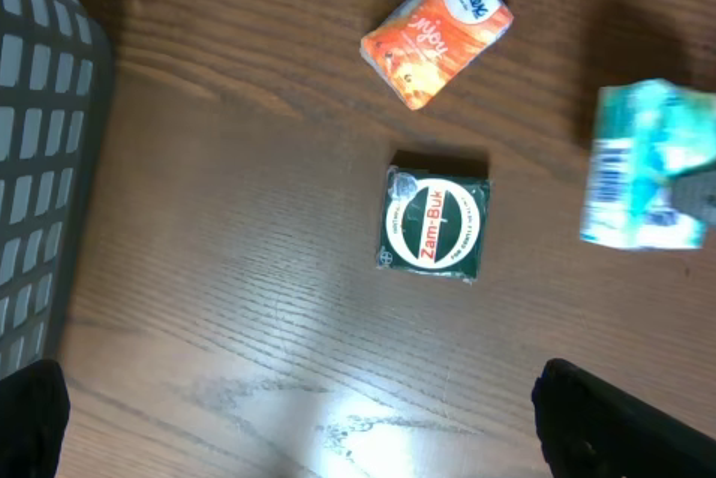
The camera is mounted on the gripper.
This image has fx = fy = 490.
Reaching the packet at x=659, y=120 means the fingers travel 16.7 cm to the right, 1.4 cm up and 14.7 cm forward.
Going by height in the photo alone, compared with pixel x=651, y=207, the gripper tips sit lower.
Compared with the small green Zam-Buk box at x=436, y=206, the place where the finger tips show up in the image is lower.
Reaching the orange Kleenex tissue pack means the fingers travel 8.6 cm to the right, 5.0 cm up and 22.0 cm forward.
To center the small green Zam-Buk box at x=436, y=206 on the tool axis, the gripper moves 8.5 cm to the right and 5.2 cm down.
